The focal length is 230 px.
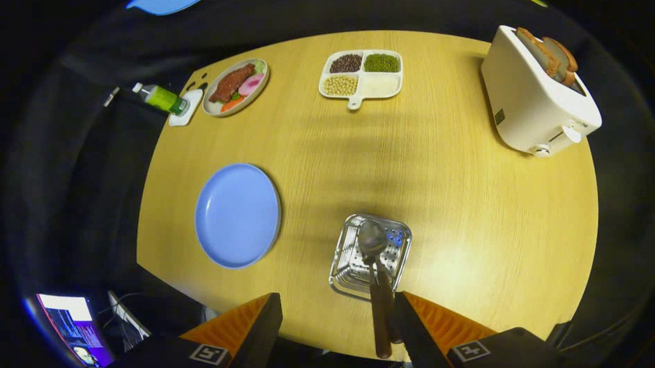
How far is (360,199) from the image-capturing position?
1.098 feet

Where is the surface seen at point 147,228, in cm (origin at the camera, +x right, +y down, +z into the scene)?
(-54.1, 12.9, 51.4)

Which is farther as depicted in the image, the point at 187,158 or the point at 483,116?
the point at 187,158

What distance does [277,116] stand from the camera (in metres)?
0.44

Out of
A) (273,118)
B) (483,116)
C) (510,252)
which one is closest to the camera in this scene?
(510,252)

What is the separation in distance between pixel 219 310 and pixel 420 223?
0.44 meters

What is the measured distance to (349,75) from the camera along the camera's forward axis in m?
0.40

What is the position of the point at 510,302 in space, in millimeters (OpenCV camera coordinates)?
(267, 188, 206)

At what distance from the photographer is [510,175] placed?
0.26m

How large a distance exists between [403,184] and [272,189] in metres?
0.21

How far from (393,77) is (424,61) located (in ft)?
0.31

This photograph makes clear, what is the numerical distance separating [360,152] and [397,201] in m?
0.11

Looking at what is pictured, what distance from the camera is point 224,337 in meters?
0.07

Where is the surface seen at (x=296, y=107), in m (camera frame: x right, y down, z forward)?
(-0.063, -0.176, 0.431)

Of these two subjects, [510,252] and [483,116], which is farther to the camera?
[483,116]

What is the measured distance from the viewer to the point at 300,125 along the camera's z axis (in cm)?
41.3

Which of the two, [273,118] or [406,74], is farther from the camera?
[273,118]

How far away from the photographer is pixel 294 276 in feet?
1.10

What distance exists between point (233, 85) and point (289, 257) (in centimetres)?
48.3

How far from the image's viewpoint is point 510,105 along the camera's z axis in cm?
20.7

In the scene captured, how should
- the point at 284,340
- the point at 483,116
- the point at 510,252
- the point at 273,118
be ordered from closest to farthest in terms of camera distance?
the point at 510,252 < the point at 483,116 < the point at 284,340 < the point at 273,118

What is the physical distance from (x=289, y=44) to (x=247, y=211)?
0.53 metres

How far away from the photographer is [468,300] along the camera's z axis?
234 millimetres
